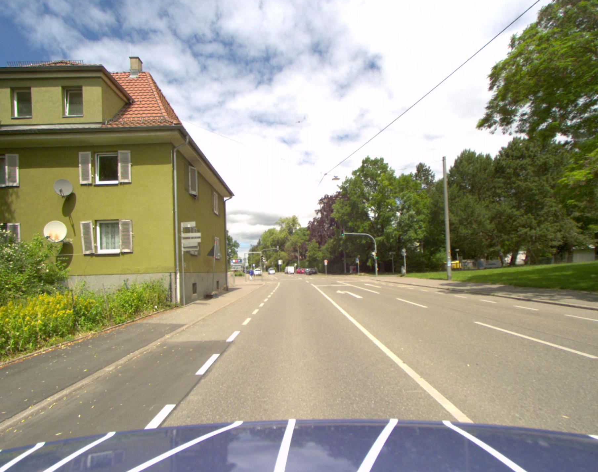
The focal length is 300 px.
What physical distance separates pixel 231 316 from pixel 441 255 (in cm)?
5338

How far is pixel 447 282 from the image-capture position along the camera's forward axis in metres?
23.5

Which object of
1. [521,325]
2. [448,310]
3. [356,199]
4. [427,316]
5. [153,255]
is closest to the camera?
[521,325]

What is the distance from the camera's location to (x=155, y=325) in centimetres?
861

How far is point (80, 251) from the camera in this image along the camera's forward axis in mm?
11591

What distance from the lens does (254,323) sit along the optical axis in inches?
349

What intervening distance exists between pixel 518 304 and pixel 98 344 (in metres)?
14.2

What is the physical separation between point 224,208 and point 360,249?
1390 inches

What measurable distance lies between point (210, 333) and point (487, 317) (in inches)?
321

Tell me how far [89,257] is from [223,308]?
555 centimetres

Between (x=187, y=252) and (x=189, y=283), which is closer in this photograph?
(x=187, y=252)

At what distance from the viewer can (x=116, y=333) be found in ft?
24.7

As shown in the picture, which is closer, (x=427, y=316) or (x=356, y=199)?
(x=427, y=316)

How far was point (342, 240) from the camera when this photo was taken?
5189 centimetres

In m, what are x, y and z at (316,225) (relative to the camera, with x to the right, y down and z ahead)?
(3.93, -2.19, 72.83)

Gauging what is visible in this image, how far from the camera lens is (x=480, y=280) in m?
21.9

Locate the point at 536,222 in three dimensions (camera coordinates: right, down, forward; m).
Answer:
(26.52, -1.29, 34.66)

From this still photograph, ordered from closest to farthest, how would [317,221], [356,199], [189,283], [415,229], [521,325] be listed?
[521,325], [189,283], [415,229], [356,199], [317,221]

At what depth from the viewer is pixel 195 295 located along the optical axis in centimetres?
1413

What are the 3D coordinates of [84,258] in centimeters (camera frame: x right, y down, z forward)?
(-843, 91, 1156)

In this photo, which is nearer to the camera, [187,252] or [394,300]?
[187,252]

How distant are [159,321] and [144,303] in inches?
39.9

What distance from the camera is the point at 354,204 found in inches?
1896
